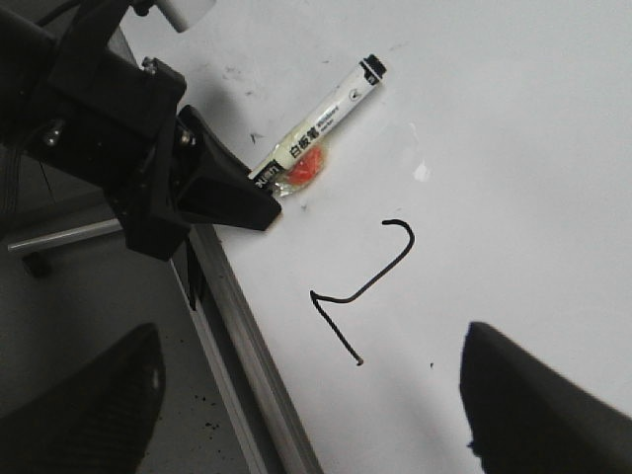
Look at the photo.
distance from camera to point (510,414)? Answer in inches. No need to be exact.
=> 4 in
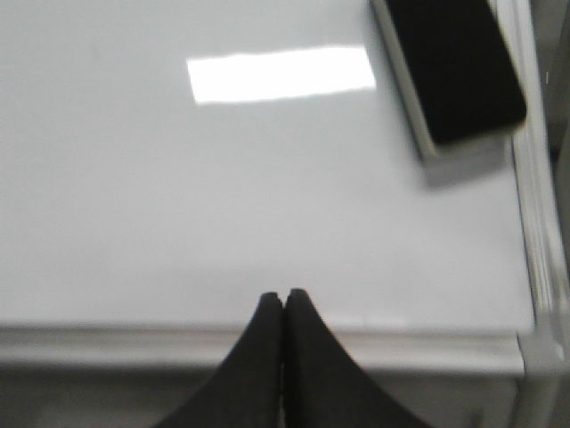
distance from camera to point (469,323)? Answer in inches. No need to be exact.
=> 9 in
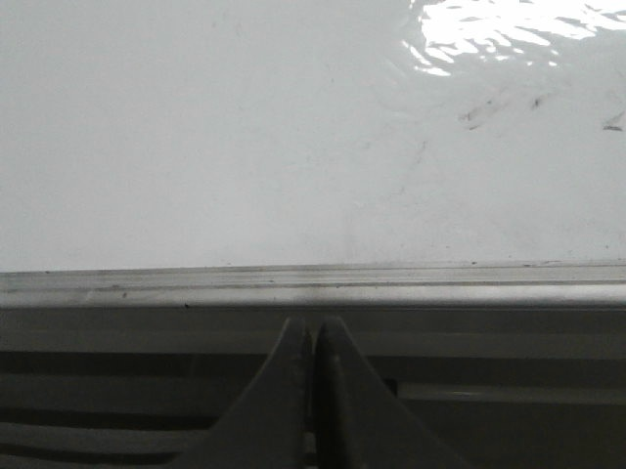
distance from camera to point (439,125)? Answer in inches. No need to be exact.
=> 9 in
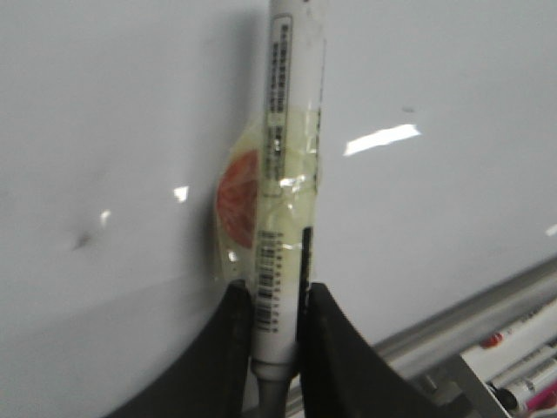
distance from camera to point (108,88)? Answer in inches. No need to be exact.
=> 5 in
